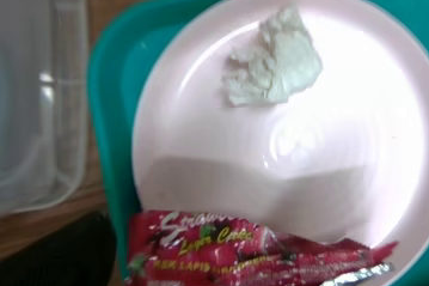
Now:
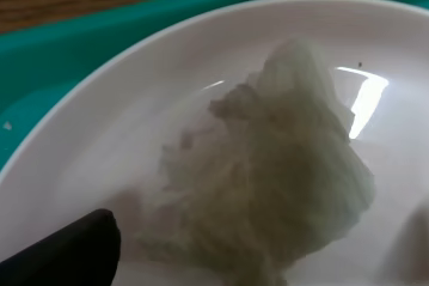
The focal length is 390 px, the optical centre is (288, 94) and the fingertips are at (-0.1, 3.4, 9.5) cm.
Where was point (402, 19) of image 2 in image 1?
out of view
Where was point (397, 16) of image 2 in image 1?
out of view
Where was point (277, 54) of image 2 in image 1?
[280, 11]
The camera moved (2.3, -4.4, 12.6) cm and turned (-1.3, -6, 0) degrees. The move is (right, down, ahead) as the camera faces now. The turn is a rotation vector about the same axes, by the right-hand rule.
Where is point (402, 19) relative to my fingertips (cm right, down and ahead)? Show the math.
Match in image 1: out of view, so can't triangulate
Depth by eye ≈ 10.1 cm
Right of the camera = (x − centre x) × depth / focal length = (402 − 288) × 10.1 / 390 = 3.0 cm
Down from the camera = (y − centre y) × depth / focal length = (19 − 94) × 10.1 / 390 = -1.9 cm
Offset = (right, down, depth) − fingertips = (3.0, -1.9, 10.1) − (-0.1, 3.4, 9.5) = (3.1, -5.3, 0.6) cm
Would the fingertips close on that exact spot? no
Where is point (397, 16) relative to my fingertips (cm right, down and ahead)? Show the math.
Match in image 1: out of view, so can't triangulate
Depth by eye ≈ 10.0 cm
Right of the camera = (x − centre x) × depth / focal length = (397 − 288) × 10.0 / 390 = 2.8 cm
Down from the camera = (y − centre y) × depth / focal length = (16 − 94) × 10.0 / 390 = -2.0 cm
Offset = (right, down, depth) − fingertips = (2.8, -2.0, 10.0) − (-0.1, 3.4, 9.5) = (2.9, -5.4, 0.5) cm
Would the fingertips close on that exact spot? no
